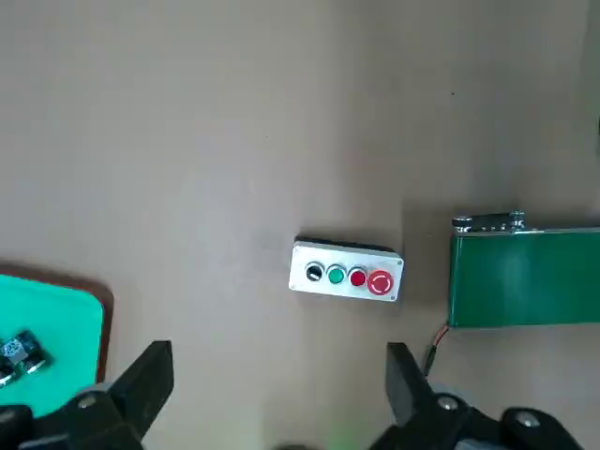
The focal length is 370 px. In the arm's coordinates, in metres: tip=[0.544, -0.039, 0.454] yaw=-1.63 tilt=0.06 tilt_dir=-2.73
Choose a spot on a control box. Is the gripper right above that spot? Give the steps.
Control box: at (342, 269)
Spot straight below the gripper: (293, 211)
Error right in the picture ≈ 0.074 m
Error up in the picture ≈ -0.080 m
Picture right, in the arm's axes = (cos(yaw), sin(yaw)) = (cos(-1.63), sin(-1.63)) = (-0.059, -0.998)
Picture up, in the arm's axes = (-sin(yaw), cos(yaw)) = (0.998, -0.059)
Move = error right × picture right + error up × picture up = 0.074 × (-0.059, -0.998) + (-0.080) × (0.998, -0.059) = (-0.084, -0.069) m
Goal = tip + move = (0.544, -0.039) + (-0.084, -0.069) = (0.460, -0.108) m
Distance to move = √((-0.084)² + (-0.069)²) = 0.109 m
Lined up (within 0.02 m)? 0.109 ≥ 0.02, so no
